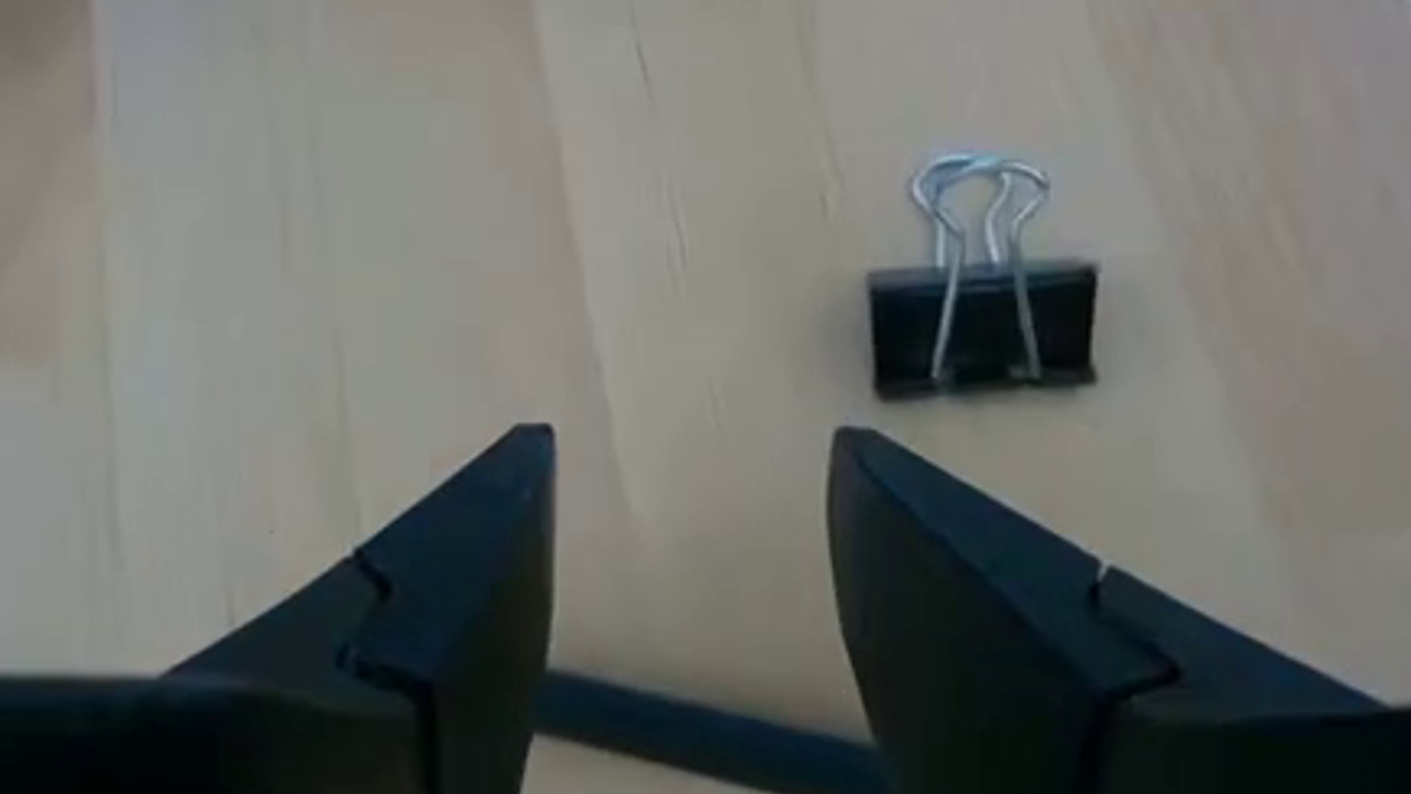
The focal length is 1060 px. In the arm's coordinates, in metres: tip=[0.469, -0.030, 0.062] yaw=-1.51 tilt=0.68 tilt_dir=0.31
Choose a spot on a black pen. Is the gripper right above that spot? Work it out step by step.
Black pen: at (703, 750)
Spot straight below the gripper: (741, 535)
Error right in the picture ≈ -0.007 m
Error up in the picture ≈ -0.033 m
Picture right, in the arm's axes = (cos(yaw), sin(yaw)) = (cos(-1.51), sin(-1.51)) = (0.061, -0.998)
Picture up, in the arm's axes = (-sin(yaw), cos(yaw)) = (0.998, 0.061)
Move = error right × picture right + error up × picture up = -0.007 × (0.061, -0.998) + (-0.033) × (0.998, 0.061) = (-0.033, 0.005) m
Target = tip + move = (0.469, -0.030) + (-0.033, 0.005) = (0.436, -0.025) m
Distance to move = √((-0.033)² + 0.005²) = 0.033 m
Lined up (within 0.02 m)? 0.033 ≥ 0.02, so no
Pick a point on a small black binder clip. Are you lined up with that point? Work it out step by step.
Small black binder clip: at (986, 310)
Spot straight below the gripper: (741, 535)
Error right in the picture ≈ 0.040 m
Error up in the picture ≈ 0.032 m
Picture right, in the arm's axes = (cos(yaw), sin(yaw)) = (cos(-1.51), sin(-1.51)) = (0.061, -0.998)
Picture up, in the arm's axes = (-sin(yaw), cos(yaw)) = (0.998, 0.061)
Move = error right × picture right + error up × picture up = 0.040 × (0.061, -0.998) + 0.032 × (0.998, 0.061) = (0.034, -0.038) m
Target = tip + move = (0.469, -0.030) + (0.034, -0.038) = (0.503, -0.068) m
Distance to move = √(0.034² + (-0.038)²) = 0.051 m
Lined up (within 0.02 m)? 0.051 ≥ 0.02, so no
